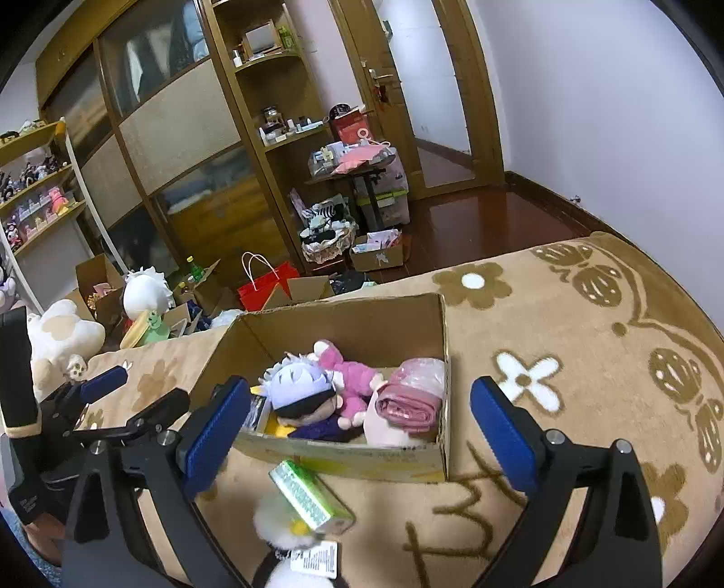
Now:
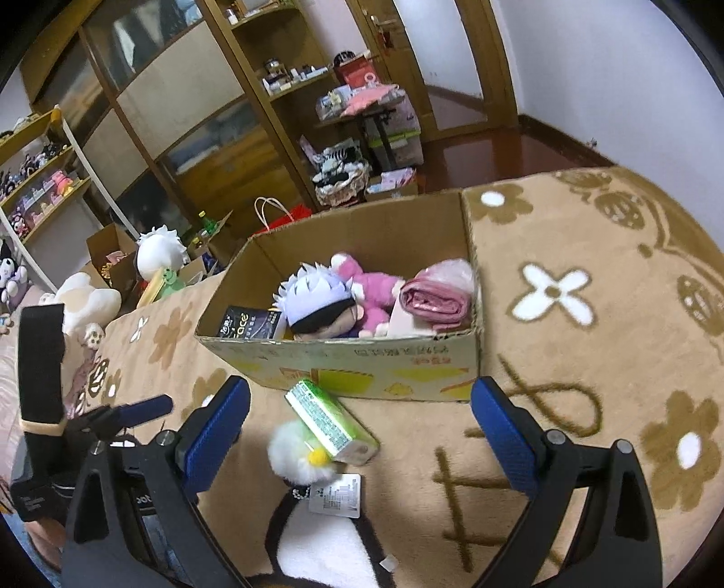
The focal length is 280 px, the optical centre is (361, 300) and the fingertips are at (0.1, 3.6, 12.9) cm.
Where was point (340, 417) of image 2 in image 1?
[320, 497]
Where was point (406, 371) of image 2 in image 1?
[379, 464]
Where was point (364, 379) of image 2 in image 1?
[342, 465]
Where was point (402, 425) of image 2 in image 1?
[376, 502]
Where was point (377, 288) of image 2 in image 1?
[356, 379]
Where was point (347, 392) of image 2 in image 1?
[327, 471]
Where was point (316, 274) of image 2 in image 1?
[300, 365]
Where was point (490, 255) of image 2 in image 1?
[466, 343]
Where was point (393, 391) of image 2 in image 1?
[369, 474]
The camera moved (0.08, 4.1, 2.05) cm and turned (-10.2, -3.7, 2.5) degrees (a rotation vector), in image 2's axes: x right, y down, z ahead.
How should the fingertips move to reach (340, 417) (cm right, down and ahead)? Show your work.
Match in image 1: (320, 497)
Lens distortion: too large to triangulate
Depth ≈ 19.6 cm
Right of the camera ≈ -1.5 cm
Down from the camera ≈ 8.8 cm
From the fingertips = (right, down, depth) - fingertips = (-1.5, 8.8, 19.6) - (0.1, 3.6, 12.9) = (-1.6, 5.2, 6.7) cm
Between the fingers? no
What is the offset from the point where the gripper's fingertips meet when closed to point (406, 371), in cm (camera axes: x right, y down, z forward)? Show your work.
Match in image 1: (379, 464)
Lens distortion: too large to triangulate
Depth ≈ 18.2 cm
Right of the camera = (x - centre x) · depth / focal length = (406 - 361) · 18.2 / 280 = 2.9 cm
Down from the camera = (y - centre y) · depth / focal length = (371 - 300) · 18.2 / 280 = 4.6 cm
From the fingertips = (right, down, depth) - fingertips = (2.9, 4.6, 18.2) - (0.1, 3.6, 12.9) = (2.8, 1.0, 5.3) cm
Between the fingers? no
